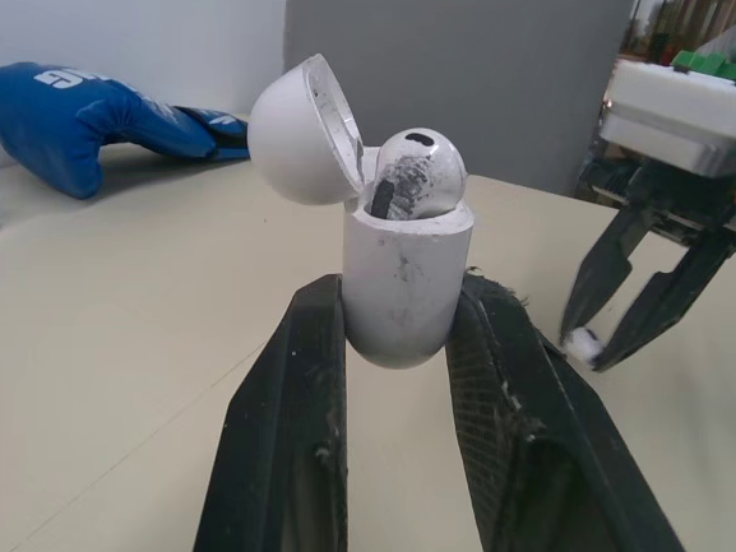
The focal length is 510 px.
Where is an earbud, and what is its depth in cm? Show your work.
Location: (420, 182)
Opposite edges: (414, 219), (427, 129)
Size in the image = √((427 - 414)² + (219 - 129)²) = 91 px
True size ≈ 1.4 cm
Depth = focal length × true size / size in the image = 510 × 1.4 / 91 = 7.8 cm
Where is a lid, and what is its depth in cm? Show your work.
Location: (304, 131)
Opposite edges: (276, 82), (333, 203)
Size in the image = √((333 - 276)² + (203 - 82)²) = 134 px
True size ≈ 2.0 cm
Depth = focal length × true size / size in the image = 510 × 2.0 / 134 = 7.6 cm
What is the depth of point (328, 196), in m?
0.078
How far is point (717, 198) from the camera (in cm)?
18.1
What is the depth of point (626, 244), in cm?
21.2
